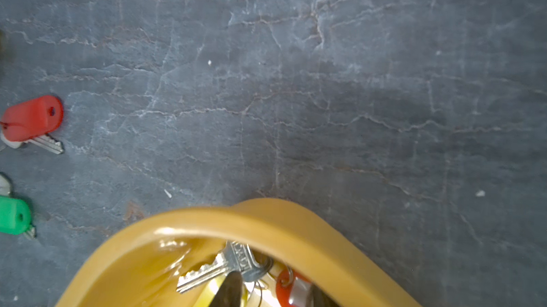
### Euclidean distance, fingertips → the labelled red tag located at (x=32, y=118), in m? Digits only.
0.179

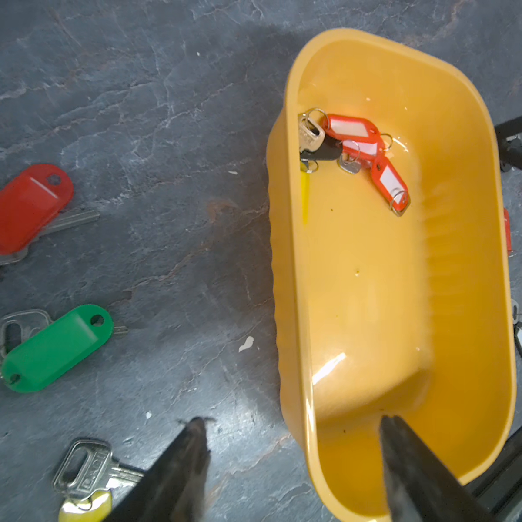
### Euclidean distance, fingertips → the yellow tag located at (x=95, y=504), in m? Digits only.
0.132

